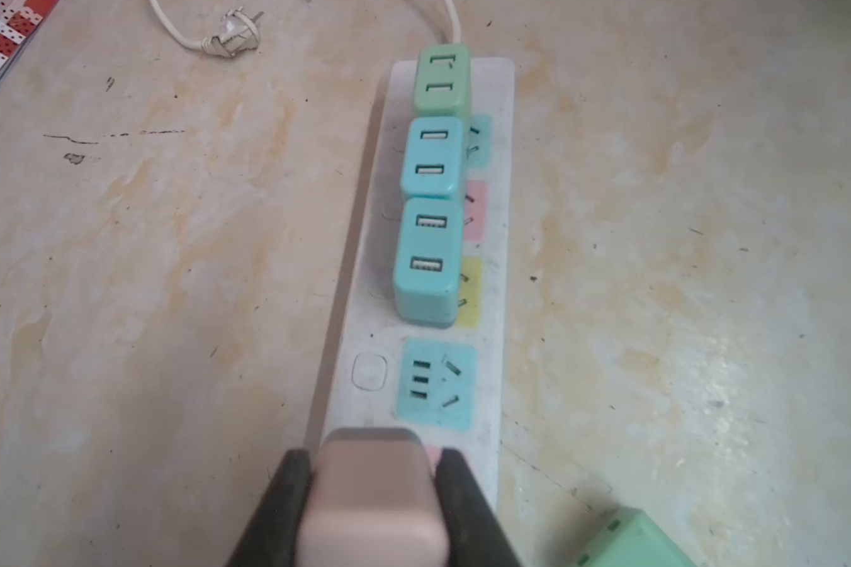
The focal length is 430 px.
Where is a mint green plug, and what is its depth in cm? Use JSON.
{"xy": [445, 63], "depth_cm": 21.0}
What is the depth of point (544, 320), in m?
0.222
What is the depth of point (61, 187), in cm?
34.4
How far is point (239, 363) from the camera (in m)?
0.248
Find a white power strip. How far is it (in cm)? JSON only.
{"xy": [366, 386], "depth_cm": 19.7}
